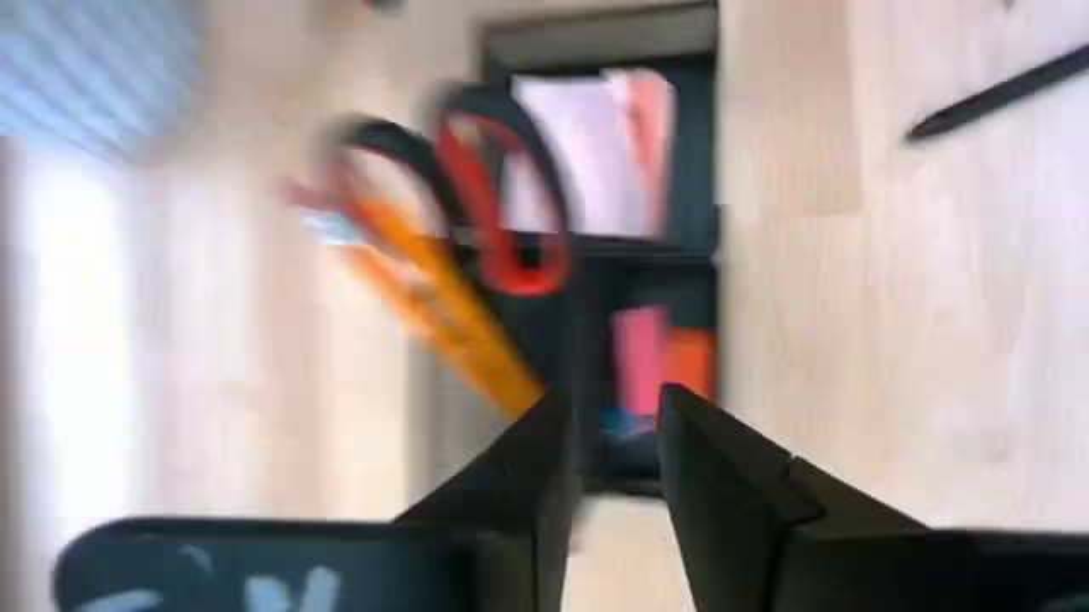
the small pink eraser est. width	2.2 cm.
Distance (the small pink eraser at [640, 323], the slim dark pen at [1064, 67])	20.6 cm.
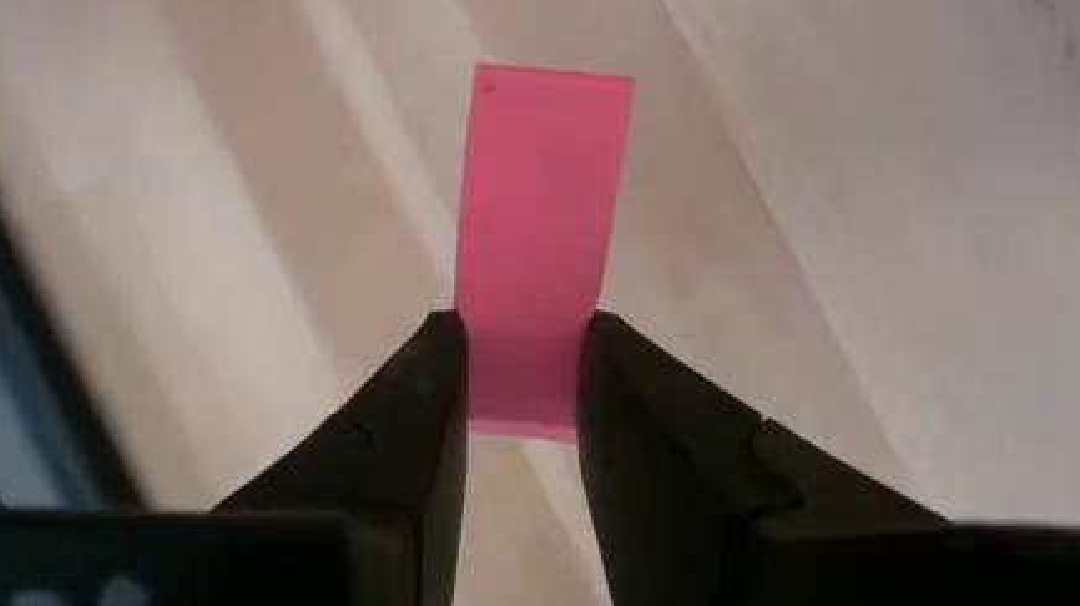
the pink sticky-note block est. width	1.8 cm.
